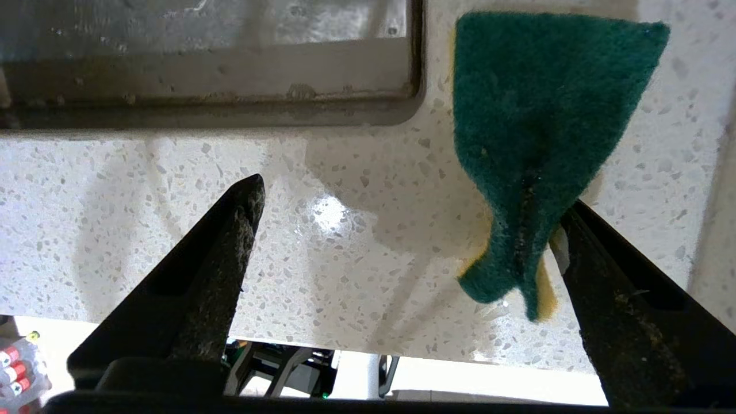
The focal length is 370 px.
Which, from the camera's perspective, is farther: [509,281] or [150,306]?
[509,281]

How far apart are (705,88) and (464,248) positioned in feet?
0.323

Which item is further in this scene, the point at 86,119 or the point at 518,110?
the point at 86,119

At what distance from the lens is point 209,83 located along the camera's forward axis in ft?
0.557

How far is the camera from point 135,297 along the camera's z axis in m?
0.074

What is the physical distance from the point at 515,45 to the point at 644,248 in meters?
0.092

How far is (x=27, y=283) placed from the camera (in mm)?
204

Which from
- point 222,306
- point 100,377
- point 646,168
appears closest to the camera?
point 100,377

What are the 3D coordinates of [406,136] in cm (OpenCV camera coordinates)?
(1.6, -2.9, 14.8)

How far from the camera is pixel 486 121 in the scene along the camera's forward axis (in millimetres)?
119

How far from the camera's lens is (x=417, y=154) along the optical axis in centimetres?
14.9

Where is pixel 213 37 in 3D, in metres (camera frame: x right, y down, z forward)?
(-0.068, -0.077, 0.163)

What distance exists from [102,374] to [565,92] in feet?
0.422

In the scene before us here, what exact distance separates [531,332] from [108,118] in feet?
0.720

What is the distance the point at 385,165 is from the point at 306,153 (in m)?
0.034

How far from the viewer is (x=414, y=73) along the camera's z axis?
5.88 inches

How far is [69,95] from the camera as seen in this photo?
0.187 metres

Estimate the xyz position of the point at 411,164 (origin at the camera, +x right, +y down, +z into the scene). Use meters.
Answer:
(0.019, -0.018, 0.151)

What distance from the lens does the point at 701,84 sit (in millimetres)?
122

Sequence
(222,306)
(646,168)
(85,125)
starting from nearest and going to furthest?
1. (222,306)
2. (646,168)
3. (85,125)

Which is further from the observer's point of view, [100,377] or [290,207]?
[290,207]

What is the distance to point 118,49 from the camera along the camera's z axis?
0.174 meters

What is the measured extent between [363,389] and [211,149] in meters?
0.883
